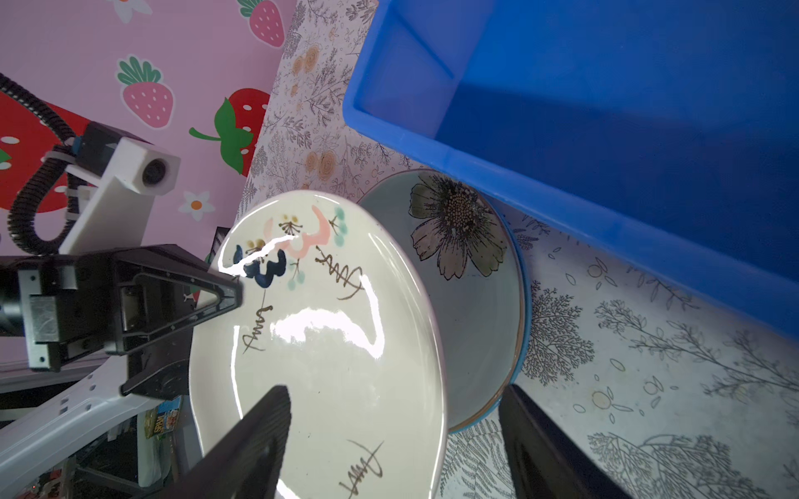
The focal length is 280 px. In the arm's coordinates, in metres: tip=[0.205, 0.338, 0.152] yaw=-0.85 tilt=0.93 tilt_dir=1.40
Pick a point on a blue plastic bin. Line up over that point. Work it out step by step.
Blue plastic bin: at (614, 113)
Where the gripper would land: (436, 384)
Error right in the picture: about 0.073 m
Error up in the picture: about 0.139 m
Picture right, in the arm's axes = (cos(yaw), sin(yaw)) = (cos(-0.85), sin(-0.85)) = (0.660, -0.751)
Picture up, in the arm's axes = (-sin(yaw), cos(yaw)) = (0.751, 0.660)
Move = error right * picture right + error up * picture up = 0.073 * (0.660, -0.751) + 0.139 * (0.751, 0.660) = (0.153, 0.037) m
Target = tip + move = (0.205, 0.338) + (0.153, 0.037) = (0.358, 0.375) m
Length of the move = sqrt(0.153^2 + 0.037^2) = 0.157 m
Lined up to begin with (within 0.02 m)? 0.157 >= 0.02, so no
